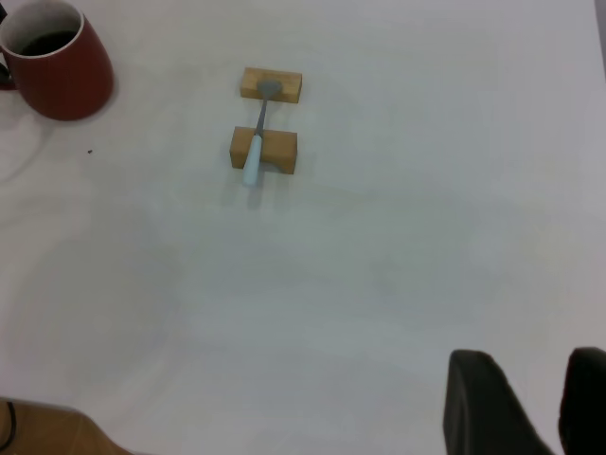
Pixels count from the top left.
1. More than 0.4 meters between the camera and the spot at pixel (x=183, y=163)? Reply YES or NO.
YES
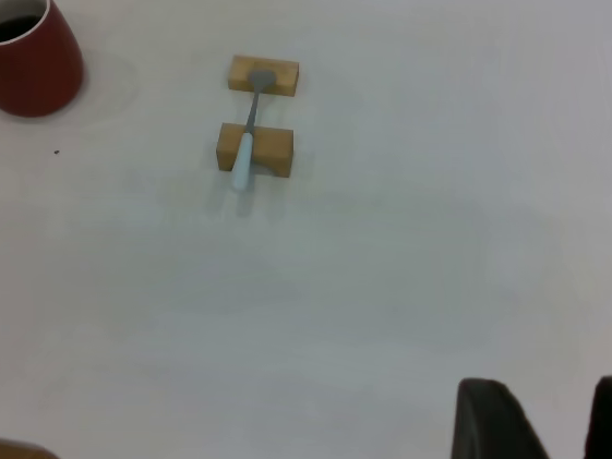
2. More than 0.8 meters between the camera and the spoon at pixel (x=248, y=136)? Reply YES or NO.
NO
